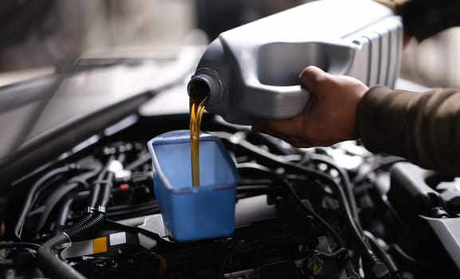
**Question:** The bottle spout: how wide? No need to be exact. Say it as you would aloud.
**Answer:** five centimetres

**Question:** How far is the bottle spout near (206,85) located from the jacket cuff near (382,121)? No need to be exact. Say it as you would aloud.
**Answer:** twenty-seven centimetres

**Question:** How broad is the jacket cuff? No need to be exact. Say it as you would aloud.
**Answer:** ten centimetres

